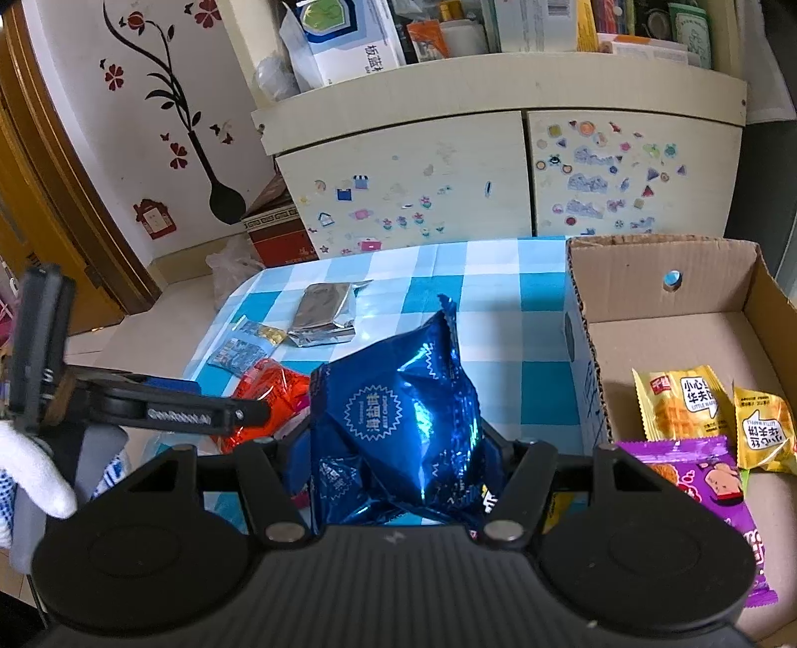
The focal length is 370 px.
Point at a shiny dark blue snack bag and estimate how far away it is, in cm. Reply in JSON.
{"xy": [398, 413], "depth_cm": 11.3}
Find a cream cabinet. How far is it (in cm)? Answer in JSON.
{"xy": [424, 169], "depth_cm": 35.0}
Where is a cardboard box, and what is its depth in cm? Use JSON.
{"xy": [662, 278], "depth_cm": 22.9}
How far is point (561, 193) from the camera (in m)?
0.34
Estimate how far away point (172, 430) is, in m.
0.17
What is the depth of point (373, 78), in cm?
28.5
